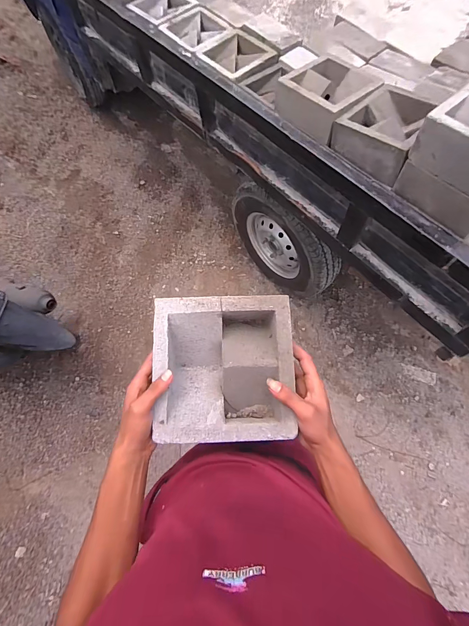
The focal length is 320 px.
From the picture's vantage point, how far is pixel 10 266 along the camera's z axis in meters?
1.77

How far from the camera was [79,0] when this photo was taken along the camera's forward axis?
1.33 metres

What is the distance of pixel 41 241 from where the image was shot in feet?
6.00

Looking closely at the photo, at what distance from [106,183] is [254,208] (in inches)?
44.30

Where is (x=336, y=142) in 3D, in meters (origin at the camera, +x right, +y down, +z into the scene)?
(0.259, -0.434, 0.803)

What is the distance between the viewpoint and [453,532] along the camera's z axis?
122.7 centimetres

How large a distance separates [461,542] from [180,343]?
1464 mm

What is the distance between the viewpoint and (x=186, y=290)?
1.70m

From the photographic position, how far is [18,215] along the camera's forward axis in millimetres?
1898

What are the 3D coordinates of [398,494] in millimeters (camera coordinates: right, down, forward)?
(672, 741, 1294)

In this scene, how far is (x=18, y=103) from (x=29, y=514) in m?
2.48

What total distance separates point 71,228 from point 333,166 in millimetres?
1590

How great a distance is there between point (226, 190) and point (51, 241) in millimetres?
1061

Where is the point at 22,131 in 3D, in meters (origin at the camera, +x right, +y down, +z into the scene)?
(-1.389, -1.189, 2.075)

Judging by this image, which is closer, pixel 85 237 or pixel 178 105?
pixel 178 105

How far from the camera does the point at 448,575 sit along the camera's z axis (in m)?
1.17

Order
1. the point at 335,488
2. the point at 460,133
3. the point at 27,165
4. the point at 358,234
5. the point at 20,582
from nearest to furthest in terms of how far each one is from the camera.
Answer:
the point at 335,488
the point at 460,133
the point at 358,234
the point at 20,582
the point at 27,165

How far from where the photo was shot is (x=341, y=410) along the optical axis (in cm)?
144.1

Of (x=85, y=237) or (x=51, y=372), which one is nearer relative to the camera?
(x=51, y=372)

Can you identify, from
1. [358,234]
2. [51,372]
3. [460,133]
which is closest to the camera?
[460,133]

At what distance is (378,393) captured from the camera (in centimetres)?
146.9

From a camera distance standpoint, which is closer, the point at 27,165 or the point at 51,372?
the point at 51,372

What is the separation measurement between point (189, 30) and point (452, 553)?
2142 millimetres
